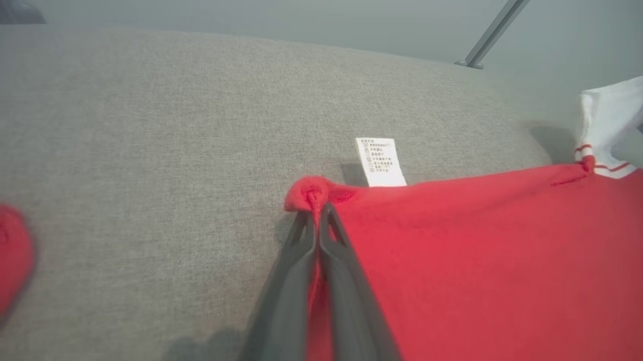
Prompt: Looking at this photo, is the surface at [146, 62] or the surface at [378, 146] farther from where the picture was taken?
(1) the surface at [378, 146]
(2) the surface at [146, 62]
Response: 2

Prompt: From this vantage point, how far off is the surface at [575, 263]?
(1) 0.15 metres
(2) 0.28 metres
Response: 1

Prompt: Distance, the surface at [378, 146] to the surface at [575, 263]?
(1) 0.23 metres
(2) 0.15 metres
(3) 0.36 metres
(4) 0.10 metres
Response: 2

